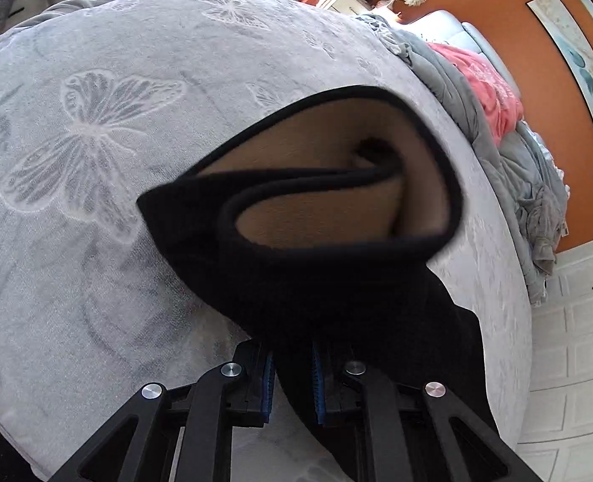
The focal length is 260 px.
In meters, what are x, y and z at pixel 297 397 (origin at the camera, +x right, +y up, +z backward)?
(0.001, -0.083, -0.122)

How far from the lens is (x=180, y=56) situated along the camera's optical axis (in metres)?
0.162

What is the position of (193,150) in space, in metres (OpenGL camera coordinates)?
(-0.064, 0.058, -0.149)

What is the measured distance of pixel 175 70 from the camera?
0.512 ft

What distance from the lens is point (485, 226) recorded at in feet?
1.819

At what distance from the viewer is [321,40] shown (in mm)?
327

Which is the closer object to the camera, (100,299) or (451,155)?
(100,299)

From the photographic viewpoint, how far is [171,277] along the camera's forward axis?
120 millimetres

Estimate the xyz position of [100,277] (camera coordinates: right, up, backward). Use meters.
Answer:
(-0.094, -0.016, -0.099)

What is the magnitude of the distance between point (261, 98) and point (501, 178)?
4.038ft

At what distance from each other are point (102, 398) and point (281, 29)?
1.359 feet

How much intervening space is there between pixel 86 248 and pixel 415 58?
3.266 feet

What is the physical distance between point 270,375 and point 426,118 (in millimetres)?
631

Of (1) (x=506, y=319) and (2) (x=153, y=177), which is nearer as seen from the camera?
(2) (x=153, y=177)

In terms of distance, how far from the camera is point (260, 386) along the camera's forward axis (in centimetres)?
7.5

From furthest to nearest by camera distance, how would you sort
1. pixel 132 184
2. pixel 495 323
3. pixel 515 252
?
pixel 515 252
pixel 495 323
pixel 132 184

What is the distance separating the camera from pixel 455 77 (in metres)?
0.714

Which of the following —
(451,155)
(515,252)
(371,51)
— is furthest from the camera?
(515,252)

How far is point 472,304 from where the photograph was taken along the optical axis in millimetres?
348

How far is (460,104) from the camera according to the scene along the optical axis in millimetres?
752

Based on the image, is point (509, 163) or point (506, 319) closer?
point (506, 319)

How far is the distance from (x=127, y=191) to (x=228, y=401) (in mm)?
115

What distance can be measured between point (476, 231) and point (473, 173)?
324mm
